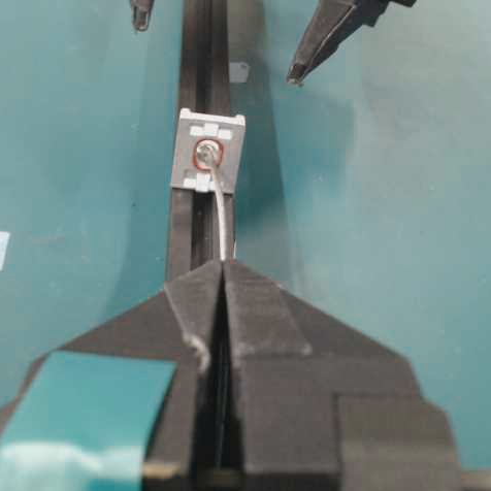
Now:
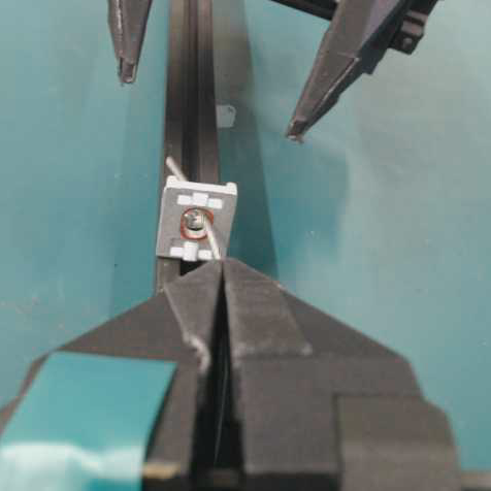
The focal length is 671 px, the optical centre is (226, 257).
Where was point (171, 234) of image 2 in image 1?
[185, 165]
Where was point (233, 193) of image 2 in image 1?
[242, 124]
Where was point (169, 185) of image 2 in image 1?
[182, 116]
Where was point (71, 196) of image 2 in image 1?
[90, 142]
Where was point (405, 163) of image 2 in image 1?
[409, 113]
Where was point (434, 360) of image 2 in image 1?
[432, 291]
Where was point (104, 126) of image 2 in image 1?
[120, 78]
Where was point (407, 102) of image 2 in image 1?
[413, 56]
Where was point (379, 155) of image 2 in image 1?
[383, 105]
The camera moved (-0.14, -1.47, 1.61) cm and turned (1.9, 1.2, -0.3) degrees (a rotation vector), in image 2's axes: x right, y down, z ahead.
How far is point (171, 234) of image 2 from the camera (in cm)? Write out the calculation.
Match in image 1: (185, 165)
Lens distortion: small
Corrected for the turn = (185, 165) rotated by (-1.9, -1.2, 0.3) degrees = (171, 187)
Parallax in y = 187 − 234 = -47 px
Pixels from centre = 187 − 257 = -70 px
Depth = (focal length × move down − pixels from centre × move ahead) / parallax = (671 × (-1.47) − (-70) × 1.61) / (-47) = (-986.37 − (-112.7)) / (-47) = -873.67 / (-47) = 18.6 cm
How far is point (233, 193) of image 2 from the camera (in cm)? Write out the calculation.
Match in image 1: (242, 124)
Lens distortion: small
Corrected for the turn = (242, 124) rotated by (-1.9, -1.2, 0.3) degrees = (229, 147)
Parallax in y = 147 − 193 = -46 px
Pixels from centre = 147 − 257 = -110 px
Depth = (focal length × move down − pixels from centre × move ahead) / parallax = (671 × (-1.47) − (-110) × 1.61) / (-46) = (-986.37 − (-177.1)) / (-46) = -809.27 / (-46) = 17.6 cm
